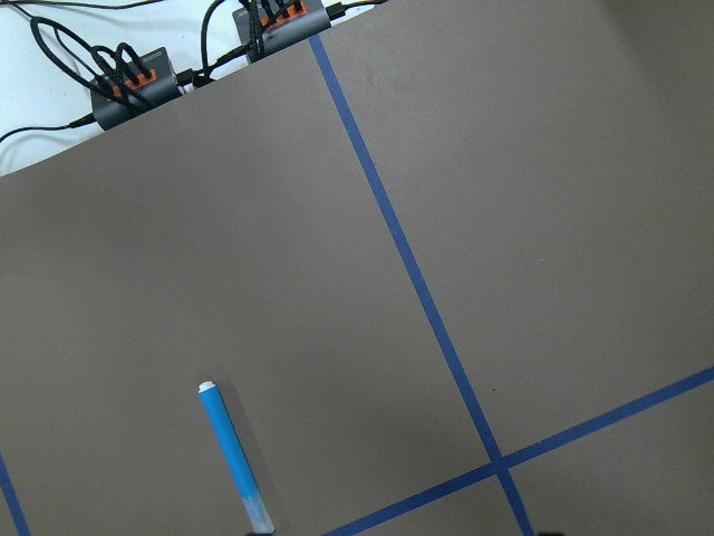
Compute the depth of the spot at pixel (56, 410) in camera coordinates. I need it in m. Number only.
0.447
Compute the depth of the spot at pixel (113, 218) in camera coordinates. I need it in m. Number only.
0.458
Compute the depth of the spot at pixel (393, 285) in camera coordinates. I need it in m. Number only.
0.436
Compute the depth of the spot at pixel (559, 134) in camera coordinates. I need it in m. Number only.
0.436
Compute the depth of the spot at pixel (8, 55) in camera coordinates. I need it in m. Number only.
0.592
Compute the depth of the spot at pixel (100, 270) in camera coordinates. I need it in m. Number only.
0.454
